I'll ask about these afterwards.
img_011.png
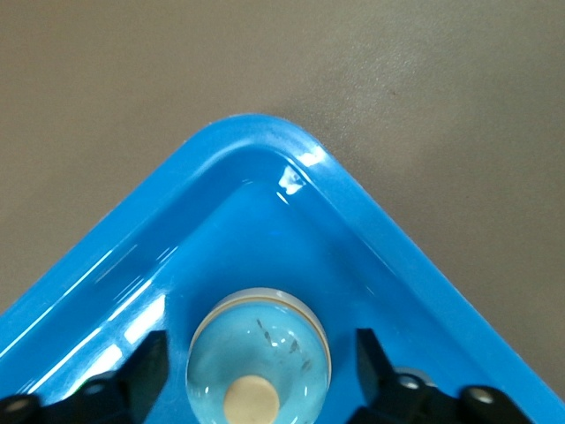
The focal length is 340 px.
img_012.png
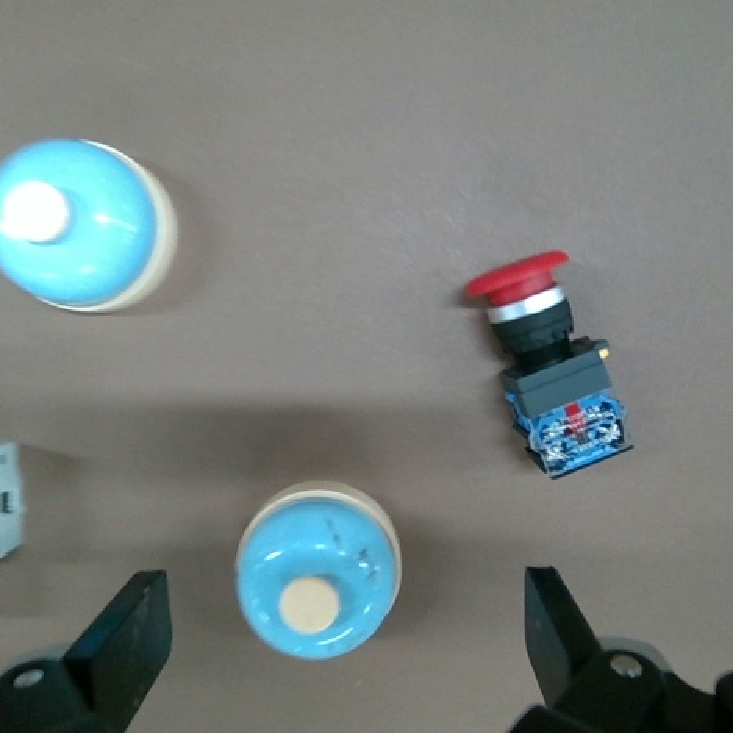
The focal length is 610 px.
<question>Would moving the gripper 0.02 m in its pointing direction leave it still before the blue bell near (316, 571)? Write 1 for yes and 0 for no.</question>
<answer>1</answer>
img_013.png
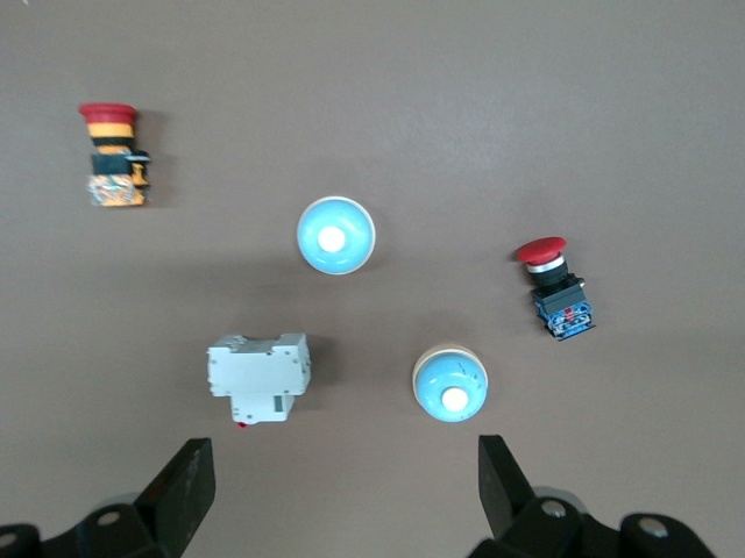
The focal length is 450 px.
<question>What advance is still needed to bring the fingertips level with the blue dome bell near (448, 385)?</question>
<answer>Around 0.192 m forward.</answer>
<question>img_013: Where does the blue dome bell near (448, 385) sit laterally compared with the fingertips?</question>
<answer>About 0.072 m right.</answer>
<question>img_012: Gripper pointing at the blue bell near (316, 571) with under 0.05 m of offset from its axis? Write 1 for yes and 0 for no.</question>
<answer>1</answer>
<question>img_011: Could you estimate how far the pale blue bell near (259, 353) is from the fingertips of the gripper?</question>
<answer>roughly 0.038 m</answer>
